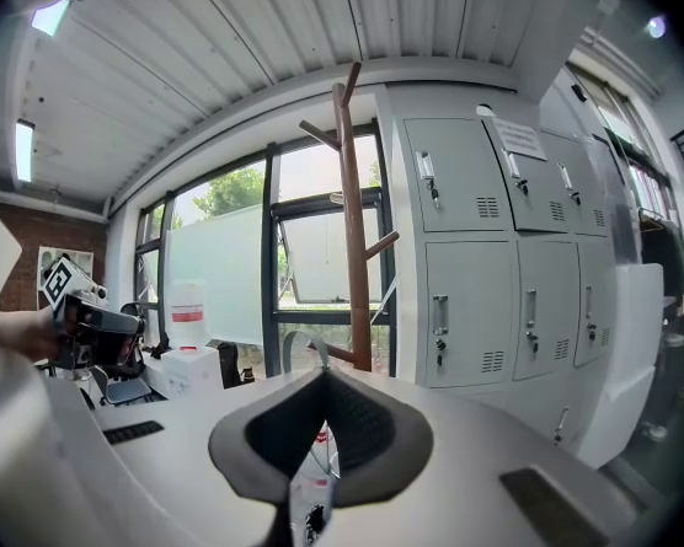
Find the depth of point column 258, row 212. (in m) 1.54 m
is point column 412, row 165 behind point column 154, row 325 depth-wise No
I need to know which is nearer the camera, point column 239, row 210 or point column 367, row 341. Point column 367, row 341
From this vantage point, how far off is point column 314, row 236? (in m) 1.53 m
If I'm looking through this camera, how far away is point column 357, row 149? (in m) 1.48 m
